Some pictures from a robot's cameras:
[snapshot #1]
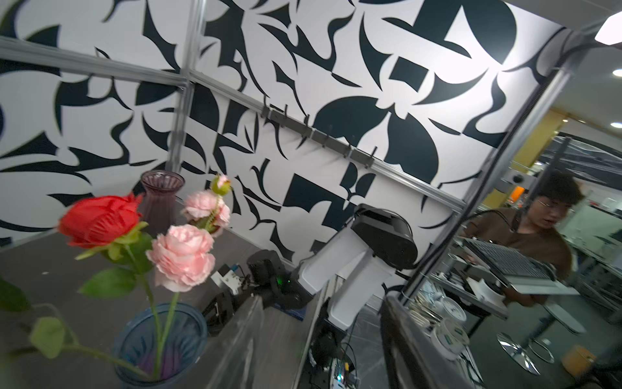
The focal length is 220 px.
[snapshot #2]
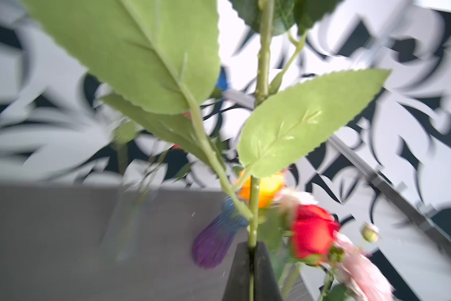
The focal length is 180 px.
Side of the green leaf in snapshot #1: left.
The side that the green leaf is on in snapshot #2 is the right.
